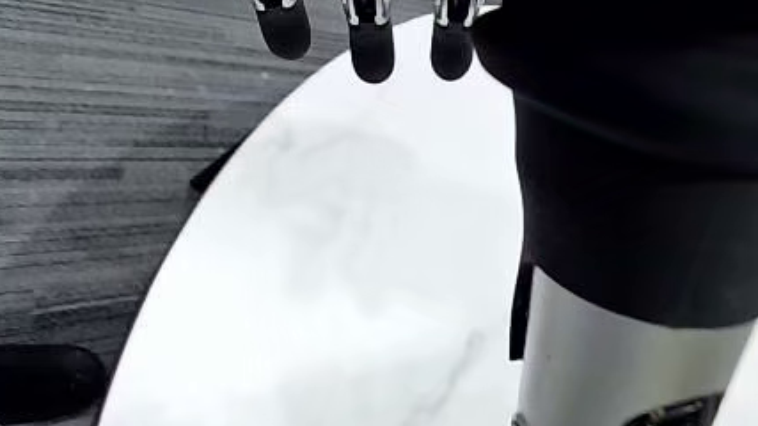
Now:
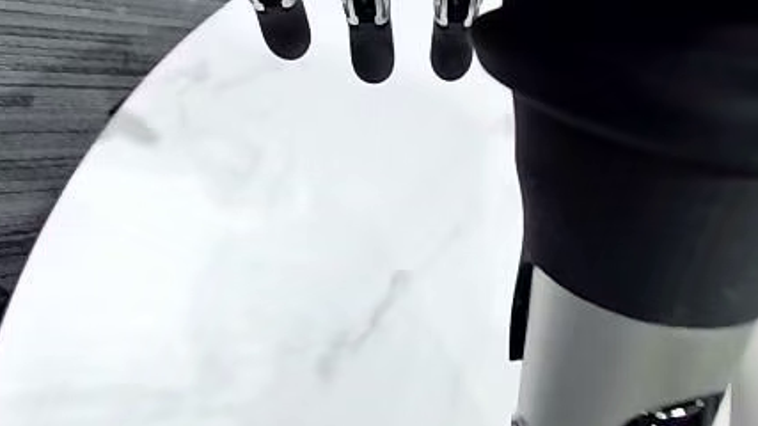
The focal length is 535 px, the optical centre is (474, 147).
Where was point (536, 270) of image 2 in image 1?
on the gripper
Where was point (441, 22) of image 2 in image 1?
on the gripper
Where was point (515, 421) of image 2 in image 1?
on the gripper
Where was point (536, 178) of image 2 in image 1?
on the gripper
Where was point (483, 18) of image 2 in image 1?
on the gripper
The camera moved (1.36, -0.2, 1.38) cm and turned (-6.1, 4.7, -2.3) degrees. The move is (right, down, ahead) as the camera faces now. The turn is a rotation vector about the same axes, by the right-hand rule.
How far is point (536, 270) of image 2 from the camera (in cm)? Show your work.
Match in image 1: it moves with the camera, so can't triangulate
Depth: about 7.5 cm
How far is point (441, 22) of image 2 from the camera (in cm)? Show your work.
Match in image 1: it moves with the camera, so can't triangulate
Depth: about 17.6 cm
